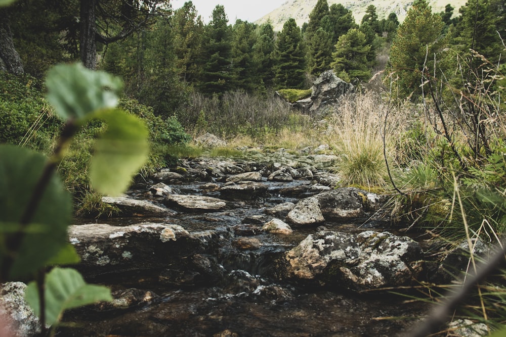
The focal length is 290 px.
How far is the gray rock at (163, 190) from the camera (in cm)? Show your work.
Opposite edges: (149, 189), (172, 189)
Real size ≈ 36.1 cm
Size in the image = 172 - 149 = 23 px
Distance = focal length · real size / size in the image = 290 · 36.1 / 23 = 455.2 cm
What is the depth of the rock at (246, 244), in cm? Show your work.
Opposite edges: (231, 243), (260, 243)
Real size ≈ 27.9 cm
Size in the image = 260 - 231 = 29 px
Distance = focal length · real size / size in the image = 290 · 27.9 / 29 = 279.0 cm
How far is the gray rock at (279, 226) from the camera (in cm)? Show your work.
Opposite edges: (261, 227), (292, 230)
Real size ≈ 33.3 cm
Size in the image = √((292 - 261)² + (230 - 227)²) = 31 px
Distance = focal length · real size / size in the image = 290 · 33.3 / 31 = 311.5 cm
